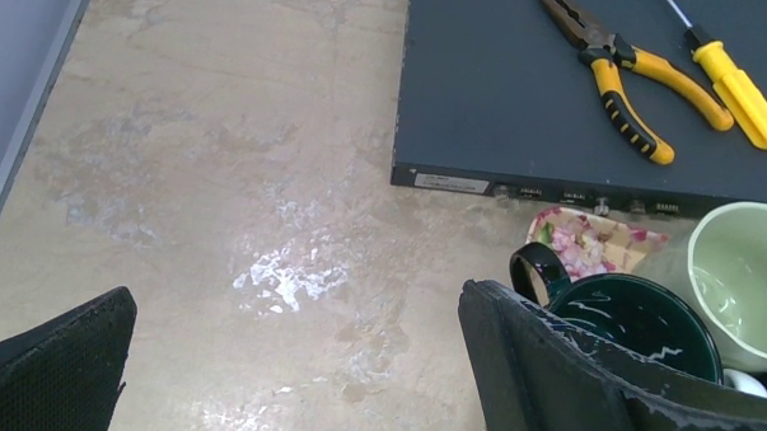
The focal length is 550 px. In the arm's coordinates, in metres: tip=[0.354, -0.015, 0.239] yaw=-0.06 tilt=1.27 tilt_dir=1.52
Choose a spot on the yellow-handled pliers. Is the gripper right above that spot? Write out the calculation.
Yellow-handled pliers: at (606, 52)
Going straight down, the gripper lands at: (330, 387)
Gap right in the picture ≈ 0.193 m
Gap up in the picture ≈ 0.215 m
Picture right, in the arm's axes = (cos(yaw), sin(yaw)) = (cos(-0.06), sin(-0.06)) = (0.998, -0.060)
Picture up, in the arm's axes = (-sin(yaw), cos(yaw)) = (0.060, 0.998)
Move = gap right · picture right + gap up · picture up = 0.193 · (0.998, -0.060) + 0.215 · (0.060, 0.998) = (0.206, 0.203) m
Target = tip + move = (0.354, -0.015) + (0.206, 0.203) = (0.560, 0.188) m
Length of the move = √(0.206² + 0.203²) = 0.289 m
Lined up (within 0.02 m)? 0.289 ≥ 0.02, so no
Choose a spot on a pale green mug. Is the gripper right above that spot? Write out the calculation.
Pale green mug: at (760, 268)
Going straight down, the gripper lands at: (330, 387)
Gap right in the picture ≈ 0.258 m
Gap up in the picture ≈ 0.060 m
Picture right, in the arm's axes = (cos(yaw), sin(yaw)) = (cos(-0.06), sin(-0.06)) = (0.998, -0.060)
Picture up, in the arm's axes = (-sin(yaw), cos(yaw)) = (0.060, 0.998)
Move = gap right · picture right + gap up · picture up = 0.258 · (0.998, -0.060) + 0.060 · (0.060, 0.998) = (0.261, 0.044) m
Target = tip + move = (0.354, -0.015) + (0.261, 0.044) = (0.615, 0.029) m
Length of the move = √(0.261² + 0.044²) = 0.265 m
Lined up (within 0.02 m)? 0.265 ≥ 0.02, so no
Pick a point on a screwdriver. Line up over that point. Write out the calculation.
Screwdriver: at (737, 90)
Going straight down, the gripper lands at: (330, 387)
Gap right in the picture ≈ 0.273 m
Gap up in the picture ≈ 0.180 m
Picture right, in the arm's axes = (cos(yaw), sin(yaw)) = (cos(-0.06), sin(-0.06)) = (0.998, -0.060)
Picture up, in the arm's axes = (-sin(yaw), cos(yaw)) = (0.060, 0.998)
Move = gap right · picture right + gap up · picture up = 0.273 · (0.998, -0.060) + 0.180 · (0.060, 0.998) = (0.283, 0.163) m
Target = tip + move = (0.354, -0.015) + (0.283, 0.163) = (0.637, 0.148) m
Length of the move = √(0.283² + 0.163²) = 0.327 m
Lined up before the move (within 0.02 m)? 0.327 ≥ 0.02, so no
